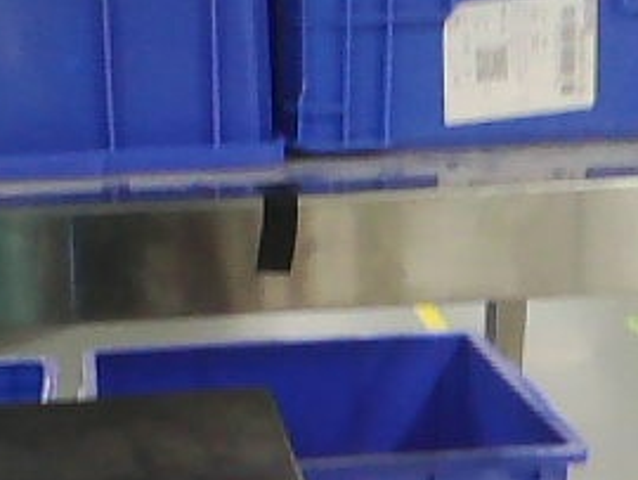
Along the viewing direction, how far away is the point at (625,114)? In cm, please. approx. 80.6 centimeters
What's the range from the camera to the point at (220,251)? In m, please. approx. 0.581 meters
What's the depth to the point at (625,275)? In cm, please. approx. 62.5 centimeters
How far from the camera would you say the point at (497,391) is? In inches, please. approx. 49.2 inches
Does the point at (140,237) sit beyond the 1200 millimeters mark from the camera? no
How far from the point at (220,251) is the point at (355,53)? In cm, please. approx. 23.0 centimeters
